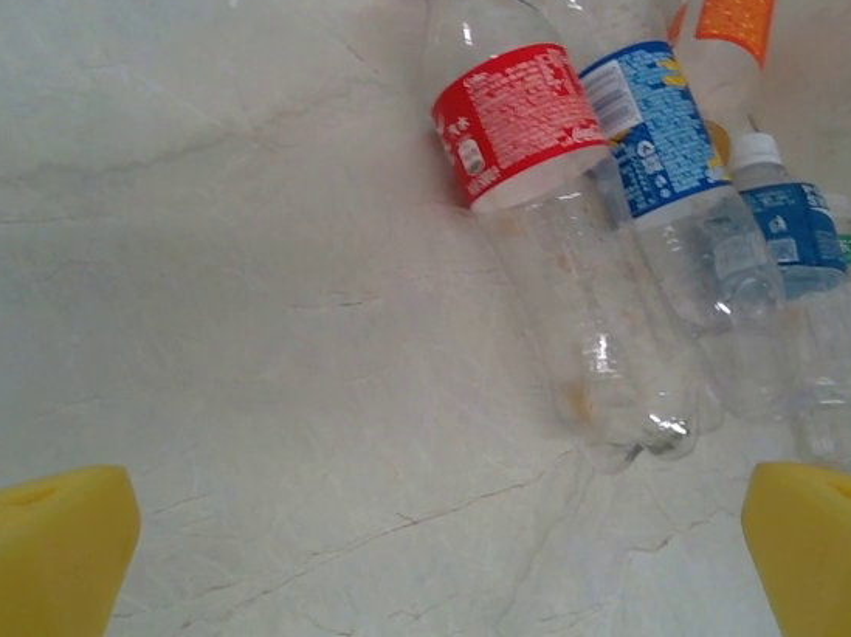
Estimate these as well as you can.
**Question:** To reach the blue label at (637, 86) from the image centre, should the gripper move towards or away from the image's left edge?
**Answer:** Away from.

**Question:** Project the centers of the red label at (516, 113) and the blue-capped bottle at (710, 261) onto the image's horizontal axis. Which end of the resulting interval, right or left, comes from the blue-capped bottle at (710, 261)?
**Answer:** Right.

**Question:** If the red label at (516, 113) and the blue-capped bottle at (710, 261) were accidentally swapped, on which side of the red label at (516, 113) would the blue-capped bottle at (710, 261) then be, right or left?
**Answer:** Left.

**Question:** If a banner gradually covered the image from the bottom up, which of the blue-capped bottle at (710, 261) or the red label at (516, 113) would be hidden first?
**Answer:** The blue-capped bottle.

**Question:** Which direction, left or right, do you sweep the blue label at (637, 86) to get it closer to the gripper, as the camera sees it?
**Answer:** Left.

